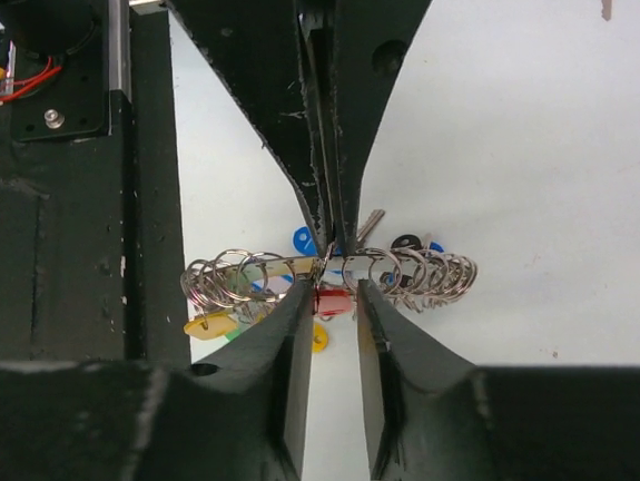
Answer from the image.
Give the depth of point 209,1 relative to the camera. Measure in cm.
approx. 7.2 cm

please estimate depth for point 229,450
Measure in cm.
approx. 5.7 cm

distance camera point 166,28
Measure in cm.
approx. 38.5 cm

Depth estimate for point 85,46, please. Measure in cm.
approx. 36.2 cm

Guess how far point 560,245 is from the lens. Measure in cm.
approx. 32.0 cm

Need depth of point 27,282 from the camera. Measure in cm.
approx. 30.8 cm

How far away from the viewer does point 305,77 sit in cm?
approx. 9.6 cm

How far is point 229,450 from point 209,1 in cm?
approx. 6.9 cm

